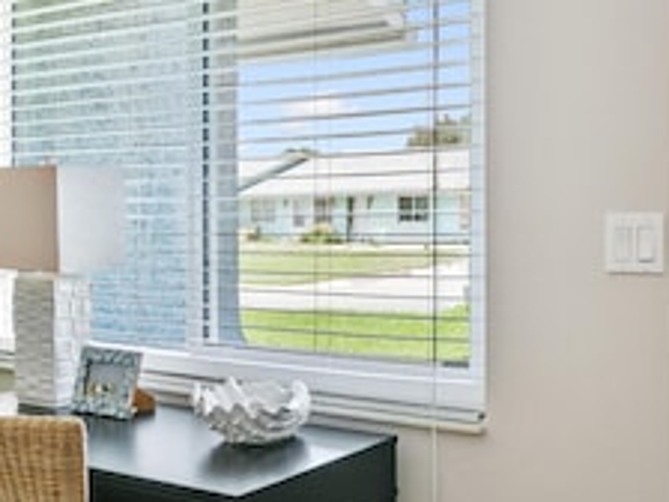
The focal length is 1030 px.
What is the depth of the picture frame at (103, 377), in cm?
247.5
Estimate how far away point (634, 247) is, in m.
1.984
